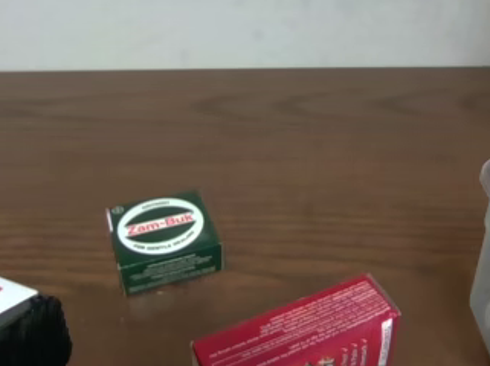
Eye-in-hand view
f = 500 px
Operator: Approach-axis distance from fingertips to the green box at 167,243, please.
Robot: 0.183 m
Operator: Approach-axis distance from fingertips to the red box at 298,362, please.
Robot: 0.067 m
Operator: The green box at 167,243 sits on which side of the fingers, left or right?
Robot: Left
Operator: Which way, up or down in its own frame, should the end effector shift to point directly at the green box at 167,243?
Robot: Down
